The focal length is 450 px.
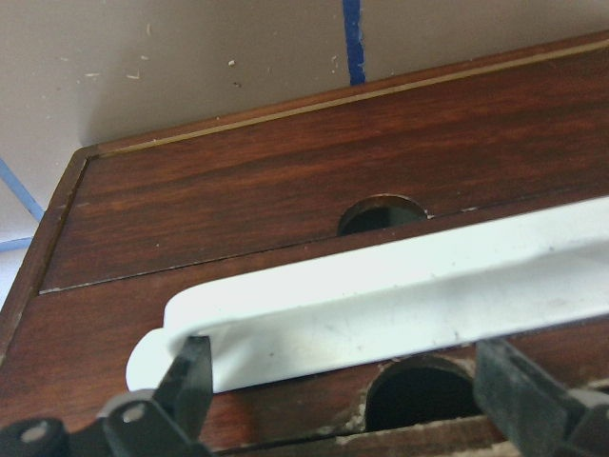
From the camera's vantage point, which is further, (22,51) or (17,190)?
(17,190)

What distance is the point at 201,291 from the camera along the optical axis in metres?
0.150

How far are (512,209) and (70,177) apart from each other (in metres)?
0.238

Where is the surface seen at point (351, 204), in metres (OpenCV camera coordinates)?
(0.018, -0.011, 0.204)

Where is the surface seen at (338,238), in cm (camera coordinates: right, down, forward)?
(1.1, 0.5, 18.9)

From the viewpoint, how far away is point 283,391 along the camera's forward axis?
0.145m

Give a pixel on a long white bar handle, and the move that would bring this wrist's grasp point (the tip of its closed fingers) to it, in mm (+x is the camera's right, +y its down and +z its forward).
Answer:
[382,306], offset (11, -14, -18)

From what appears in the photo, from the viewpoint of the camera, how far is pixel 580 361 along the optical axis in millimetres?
134

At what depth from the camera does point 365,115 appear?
0.249 meters

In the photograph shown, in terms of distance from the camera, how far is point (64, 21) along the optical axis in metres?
0.230

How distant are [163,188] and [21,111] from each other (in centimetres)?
10.8

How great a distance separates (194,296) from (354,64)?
0.578ft

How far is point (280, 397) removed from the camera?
144 mm

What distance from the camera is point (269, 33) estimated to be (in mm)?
244

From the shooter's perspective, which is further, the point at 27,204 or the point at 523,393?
the point at 27,204

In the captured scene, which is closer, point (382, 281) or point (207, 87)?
point (382, 281)

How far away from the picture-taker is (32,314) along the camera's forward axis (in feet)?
0.633

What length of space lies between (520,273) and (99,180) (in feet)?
0.733
